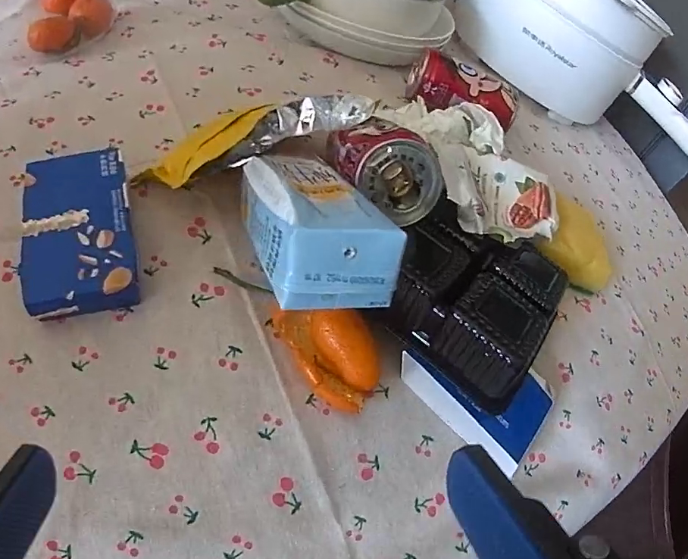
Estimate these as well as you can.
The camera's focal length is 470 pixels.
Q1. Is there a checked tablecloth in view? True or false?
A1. False.

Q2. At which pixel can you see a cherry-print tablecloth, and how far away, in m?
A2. (157, 524), 0.172 m

